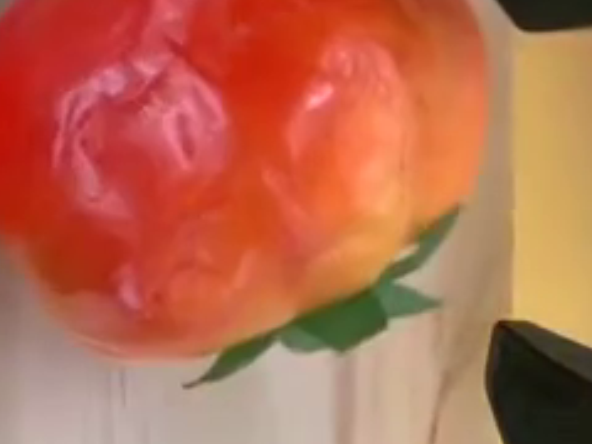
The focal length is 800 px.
The range from the camera to the point at (420,395) is 19.0 cm.
The z-distance from the camera to the point at (240,235) is 10.5 cm.
The point at (420,166) sits 11.5 cm from the camera.
From the lens, the point at (242,30) is about 10.3 cm away.
The camera sees the point at (309,146) at a depth of 10.4 cm.
From the look of it, the point at (257,109) is 10.3 cm from the camera.
From the look of it, the point at (484,250) is 19.9 cm from the camera.
